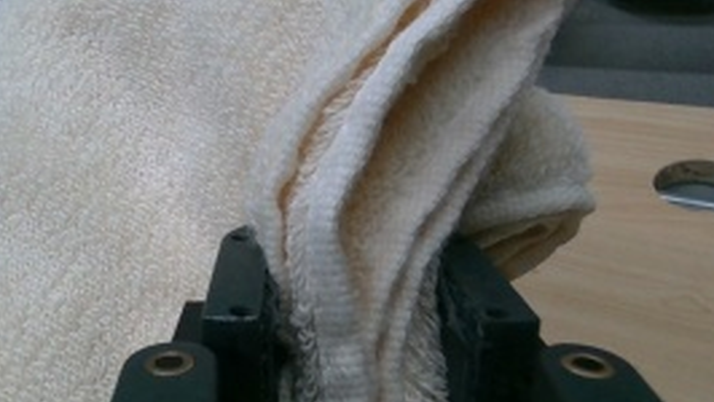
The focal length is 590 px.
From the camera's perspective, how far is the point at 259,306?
0.072m

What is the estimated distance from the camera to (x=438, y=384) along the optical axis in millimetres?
80

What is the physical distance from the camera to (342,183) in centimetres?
7.6

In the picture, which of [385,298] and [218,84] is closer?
[385,298]

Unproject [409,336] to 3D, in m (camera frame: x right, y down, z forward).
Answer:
(0.007, 0.019, 0.080)

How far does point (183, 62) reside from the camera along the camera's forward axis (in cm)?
10.5

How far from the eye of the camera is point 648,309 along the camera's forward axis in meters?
0.315

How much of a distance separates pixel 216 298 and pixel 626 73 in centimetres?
161.0

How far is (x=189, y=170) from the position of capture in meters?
0.101

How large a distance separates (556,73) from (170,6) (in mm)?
1592

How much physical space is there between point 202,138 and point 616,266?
0.983ft

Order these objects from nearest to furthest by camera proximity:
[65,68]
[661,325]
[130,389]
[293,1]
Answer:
[130,389] → [293,1] → [65,68] → [661,325]

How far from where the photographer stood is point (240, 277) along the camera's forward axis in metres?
0.078

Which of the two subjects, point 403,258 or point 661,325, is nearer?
point 403,258

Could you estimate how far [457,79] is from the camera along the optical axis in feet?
0.269

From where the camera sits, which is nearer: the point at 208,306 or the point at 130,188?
the point at 208,306

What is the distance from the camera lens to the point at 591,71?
1.548 meters

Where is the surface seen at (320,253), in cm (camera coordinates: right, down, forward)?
(-0.5, 0.7, 7.5)

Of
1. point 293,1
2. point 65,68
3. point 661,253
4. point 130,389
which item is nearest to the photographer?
point 130,389

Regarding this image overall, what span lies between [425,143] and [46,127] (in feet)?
0.271

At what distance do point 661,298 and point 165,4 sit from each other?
30.1cm

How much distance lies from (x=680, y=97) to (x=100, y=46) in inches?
58.98

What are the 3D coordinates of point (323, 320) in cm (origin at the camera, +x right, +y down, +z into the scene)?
(-0.4, 1.6, 7.5)
